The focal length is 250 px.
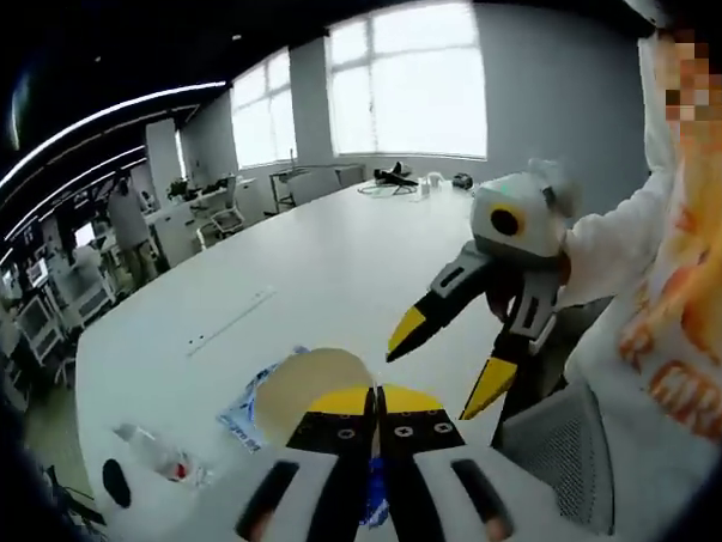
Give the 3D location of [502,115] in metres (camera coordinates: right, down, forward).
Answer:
(1.172, -1.335, 1.592)

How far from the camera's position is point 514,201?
0.140 metres

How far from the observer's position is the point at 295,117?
2837 millimetres

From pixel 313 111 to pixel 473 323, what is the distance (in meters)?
3.132

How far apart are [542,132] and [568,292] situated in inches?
83.76

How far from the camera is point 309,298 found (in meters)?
0.592

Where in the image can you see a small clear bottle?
(159, 454)

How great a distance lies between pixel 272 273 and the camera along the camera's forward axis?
720mm

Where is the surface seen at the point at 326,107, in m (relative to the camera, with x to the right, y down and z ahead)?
(-0.437, -1.931, 2.510)

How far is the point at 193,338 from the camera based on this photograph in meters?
0.489

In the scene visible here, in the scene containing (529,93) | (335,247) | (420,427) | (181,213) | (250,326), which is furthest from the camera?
(181,213)

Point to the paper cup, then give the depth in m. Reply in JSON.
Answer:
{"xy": [307, 390], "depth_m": 0.113}

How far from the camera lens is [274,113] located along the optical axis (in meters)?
3.104

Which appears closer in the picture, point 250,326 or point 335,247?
point 250,326

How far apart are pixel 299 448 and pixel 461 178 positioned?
1.702m

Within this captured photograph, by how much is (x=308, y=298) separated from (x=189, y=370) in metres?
0.328

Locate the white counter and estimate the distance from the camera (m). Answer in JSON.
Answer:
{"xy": [309, 276], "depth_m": 0.677}

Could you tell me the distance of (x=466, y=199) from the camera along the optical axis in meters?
1.234

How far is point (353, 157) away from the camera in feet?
8.725

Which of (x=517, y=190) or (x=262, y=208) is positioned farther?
(x=262, y=208)
